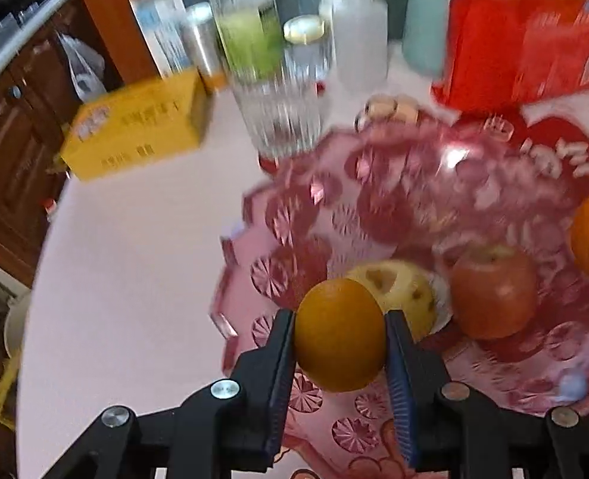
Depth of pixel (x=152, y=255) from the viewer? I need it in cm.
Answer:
33.8
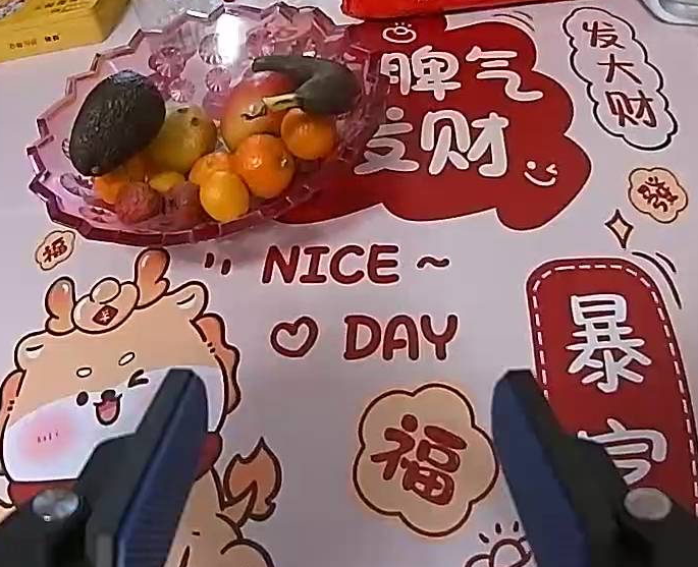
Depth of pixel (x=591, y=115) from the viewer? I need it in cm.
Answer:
48.4
